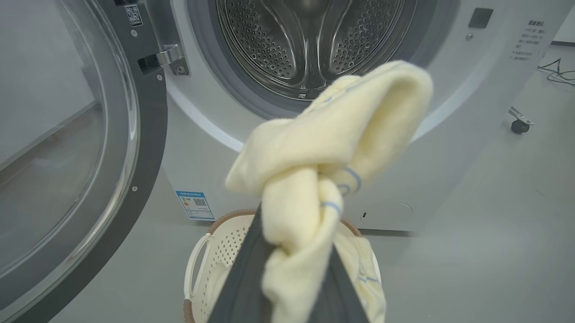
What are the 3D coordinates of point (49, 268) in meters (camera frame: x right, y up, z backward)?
(-0.169, -0.080, -0.148)

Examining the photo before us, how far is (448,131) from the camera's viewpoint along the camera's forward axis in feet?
1.062

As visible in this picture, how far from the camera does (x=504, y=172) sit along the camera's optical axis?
68.4 cm

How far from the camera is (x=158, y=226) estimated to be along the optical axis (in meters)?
0.559

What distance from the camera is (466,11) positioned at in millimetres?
239

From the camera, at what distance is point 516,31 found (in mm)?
232

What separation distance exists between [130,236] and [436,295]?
0.698 metres

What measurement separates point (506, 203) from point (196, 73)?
83.2 cm

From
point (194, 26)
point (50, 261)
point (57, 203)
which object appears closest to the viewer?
point (50, 261)

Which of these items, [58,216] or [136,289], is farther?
[136,289]

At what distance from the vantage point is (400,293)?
42.7 centimetres

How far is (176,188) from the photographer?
46.2 cm

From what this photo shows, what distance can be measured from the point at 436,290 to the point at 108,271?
0.698 metres

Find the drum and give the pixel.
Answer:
(310, 41)

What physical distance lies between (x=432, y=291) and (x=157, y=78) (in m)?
0.601

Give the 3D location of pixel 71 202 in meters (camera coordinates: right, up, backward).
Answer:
(-0.210, -0.045, -0.208)

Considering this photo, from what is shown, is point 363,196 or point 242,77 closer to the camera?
point 242,77

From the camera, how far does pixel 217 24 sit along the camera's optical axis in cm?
27.1
